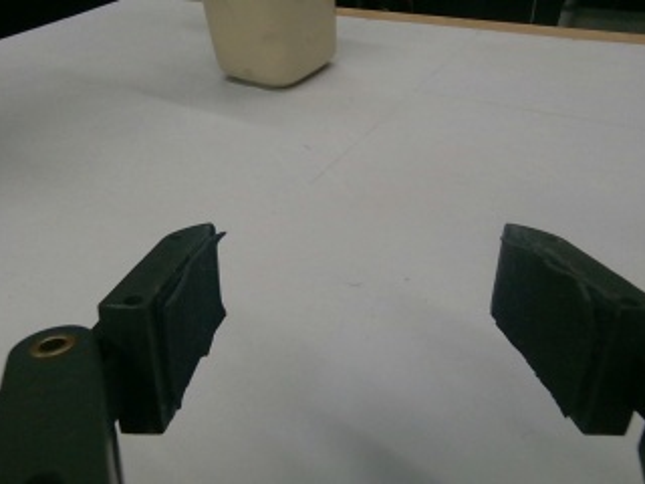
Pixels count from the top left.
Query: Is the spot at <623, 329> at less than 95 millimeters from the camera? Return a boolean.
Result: true
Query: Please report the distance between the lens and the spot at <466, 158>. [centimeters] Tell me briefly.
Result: Along the camera's viewing axis, the spot at <466, 158> is 24.4 centimeters out.
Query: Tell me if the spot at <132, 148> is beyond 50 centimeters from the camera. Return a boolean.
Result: false
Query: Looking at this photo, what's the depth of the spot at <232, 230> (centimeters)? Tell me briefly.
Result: From where the picture was taken, the spot at <232, 230> is about 21.2 centimeters away.
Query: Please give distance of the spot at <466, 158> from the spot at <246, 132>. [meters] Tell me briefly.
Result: Measured in 3D, the distance from the spot at <466, 158> to the spot at <246, 132> is 0.139 meters.
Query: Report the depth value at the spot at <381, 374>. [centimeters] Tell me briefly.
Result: From where the picture was taken, the spot at <381, 374> is about 14.9 centimeters away.
